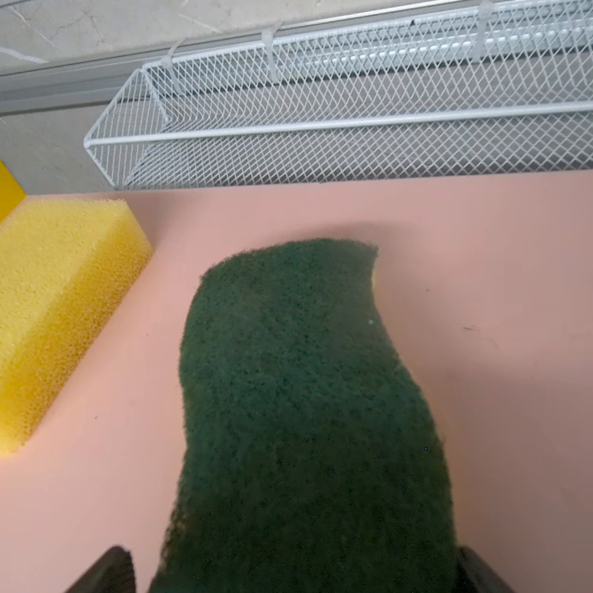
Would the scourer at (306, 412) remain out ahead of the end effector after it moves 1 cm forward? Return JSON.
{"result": true}

